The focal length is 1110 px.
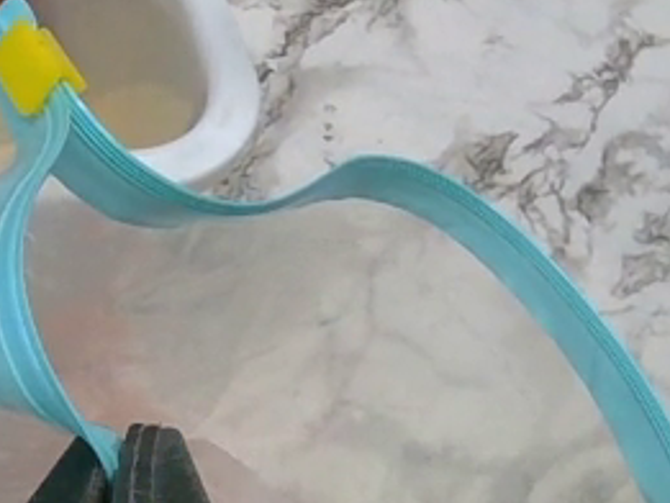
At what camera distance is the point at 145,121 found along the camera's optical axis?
0.385 m

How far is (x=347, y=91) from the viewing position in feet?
1.872

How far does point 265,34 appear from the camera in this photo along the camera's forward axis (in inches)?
22.64

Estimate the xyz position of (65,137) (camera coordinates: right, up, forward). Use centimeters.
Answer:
(-4.2, 1.8, 16.9)

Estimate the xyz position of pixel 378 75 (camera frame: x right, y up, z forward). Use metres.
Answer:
(0.020, 0.089, 0.584)

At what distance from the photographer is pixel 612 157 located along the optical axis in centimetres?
61.1

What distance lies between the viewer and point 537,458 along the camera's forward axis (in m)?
0.481

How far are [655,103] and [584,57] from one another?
47mm

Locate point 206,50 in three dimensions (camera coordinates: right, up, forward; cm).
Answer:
(-4.0, 6.2, 34.4)

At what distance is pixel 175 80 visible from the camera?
1.184 ft

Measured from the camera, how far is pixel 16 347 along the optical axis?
13.7cm

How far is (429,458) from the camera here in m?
0.463

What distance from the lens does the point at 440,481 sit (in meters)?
0.458
